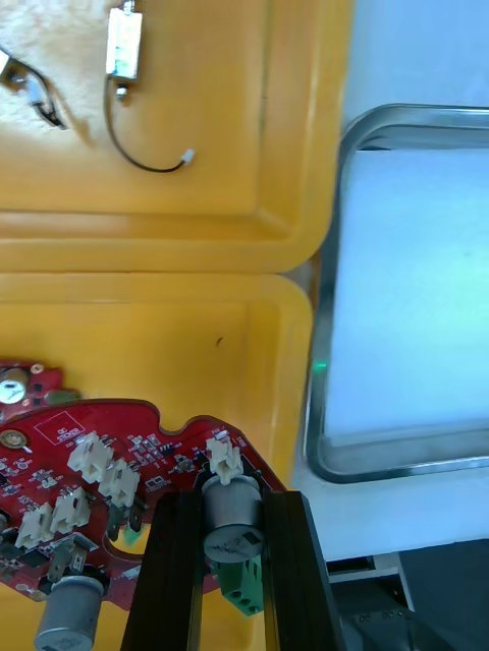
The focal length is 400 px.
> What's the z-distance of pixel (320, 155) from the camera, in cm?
17.9 cm, roughly.
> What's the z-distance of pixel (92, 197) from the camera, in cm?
23.0 cm, roughly.
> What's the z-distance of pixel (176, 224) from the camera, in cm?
21.9 cm, roughly.
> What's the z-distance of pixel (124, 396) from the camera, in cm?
28.0 cm, roughly.
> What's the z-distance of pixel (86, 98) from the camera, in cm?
21.2 cm, roughly.
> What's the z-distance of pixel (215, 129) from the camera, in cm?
22.8 cm, roughly.
